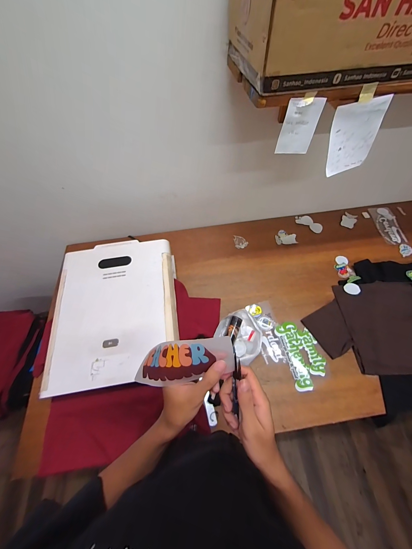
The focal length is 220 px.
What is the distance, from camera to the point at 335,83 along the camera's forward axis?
41.5 centimetres

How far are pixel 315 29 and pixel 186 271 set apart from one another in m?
0.804

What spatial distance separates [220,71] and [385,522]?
2226 millimetres

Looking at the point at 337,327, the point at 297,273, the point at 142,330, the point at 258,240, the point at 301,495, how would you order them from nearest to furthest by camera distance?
1. the point at 301,495
2. the point at 142,330
3. the point at 337,327
4. the point at 297,273
5. the point at 258,240

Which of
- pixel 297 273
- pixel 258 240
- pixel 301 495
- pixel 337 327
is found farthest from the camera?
pixel 258 240

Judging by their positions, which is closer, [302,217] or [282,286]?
[282,286]

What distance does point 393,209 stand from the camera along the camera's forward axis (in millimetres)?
1178

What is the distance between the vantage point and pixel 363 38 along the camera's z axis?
0.367 metres

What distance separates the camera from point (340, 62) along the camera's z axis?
39.0cm

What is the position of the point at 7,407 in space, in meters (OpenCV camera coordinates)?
(-0.862, 0.578, 0.947)

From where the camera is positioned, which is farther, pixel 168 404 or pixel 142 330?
pixel 142 330

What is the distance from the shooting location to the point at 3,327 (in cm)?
110.1

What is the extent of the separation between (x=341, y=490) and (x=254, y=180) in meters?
1.740

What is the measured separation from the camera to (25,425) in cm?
69.9

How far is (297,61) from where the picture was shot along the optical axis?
381 mm

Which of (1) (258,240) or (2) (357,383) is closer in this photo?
(2) (357,383)

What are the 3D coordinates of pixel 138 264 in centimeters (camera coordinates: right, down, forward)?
(-25.0, -3.7, 81.5)

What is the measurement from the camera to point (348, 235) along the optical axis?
1.076 m

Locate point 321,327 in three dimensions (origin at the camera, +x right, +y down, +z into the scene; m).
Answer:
(0.461, 0.208, 0.854)

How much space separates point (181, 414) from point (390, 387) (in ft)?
2.743

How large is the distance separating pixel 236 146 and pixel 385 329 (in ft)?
3.109

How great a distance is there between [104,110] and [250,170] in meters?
0.620

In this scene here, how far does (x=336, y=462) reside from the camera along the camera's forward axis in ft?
4.075
